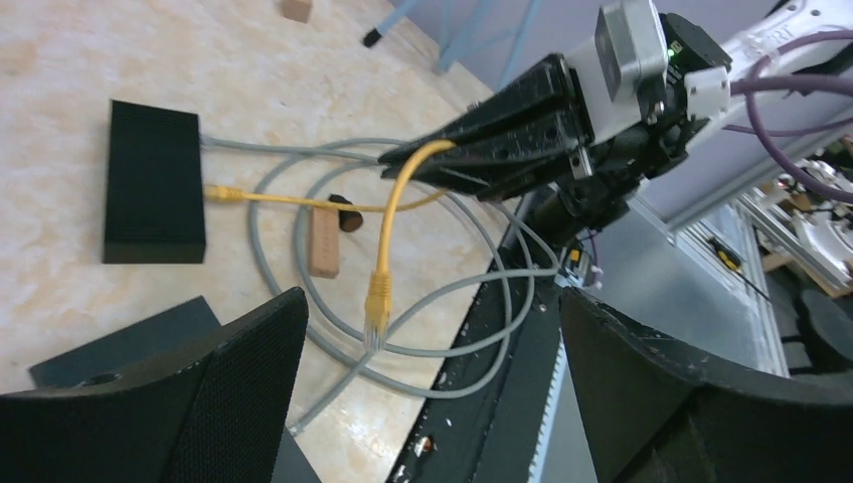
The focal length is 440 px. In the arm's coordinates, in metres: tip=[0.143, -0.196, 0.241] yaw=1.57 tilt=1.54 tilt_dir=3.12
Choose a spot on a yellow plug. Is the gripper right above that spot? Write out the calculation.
Yellow plug: pixel (377, 302)
Going straight down, the gripper lands at: (279, 443)
Error right in the picture ≈ 0.009 m
Error up in the picture ≈ 0.042 m
Picture right, in the arm's axes = (cos(yaw), sin(yaw)) = (cos(1.57), sin(1.57)) = (0.001, 1.000)
Picture up, in the arm's axes = (-sin(yaw), cos(yaw)) = (-1.000, 0.001)
Move = error right * picture right + error up * picture up = 0.009 * (0.001, 1.000) + 0.042 * (-1.000, 0.001) = (-0.042, 0.009) m
Target = tip + move = (0.143, -0.196) + (-0.042, 0.009) = (0.101, -0.187) m
Distance to move = sqrt((-0.042)^2 + 0.009^2) = 0.043 m
Lined up (within 0.02 m)? 0.043 >= 0.02, so no
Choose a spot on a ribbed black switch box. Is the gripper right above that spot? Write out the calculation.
Ribbed black switch box: pixel (155, 203)
Going straight down, the gripper lands at: (279, 443)
Error right in the picture ≈ -0.134 m
Error up in the picture ≈ 0.148 m
Picture right, in the arm's axes = (cos(yaw), sin(yaw)) = (cos(1.57), sin(1.57)) = (0.001, 1.000)
Picture up, in the arm's axes = (-sin(yaw), cos(yaw)) = (-1.000, 0.001)
Move = error right * picture right + error up * picture up = -0.134 * (0.001, 1.000) + 0.148 * (-1.000, 0.001) = (-0.148, -0.134) m
Target = tip + move = (0.143, -0.196) + (-0.148, -0.134) = (-0.005, -0.330) m
Distance to move = sqrt((-0.148)^2 + (-0.134)^2) = 0.200 m
Lined up (within 0.02 m)? 0.200 >= 0.02, so no
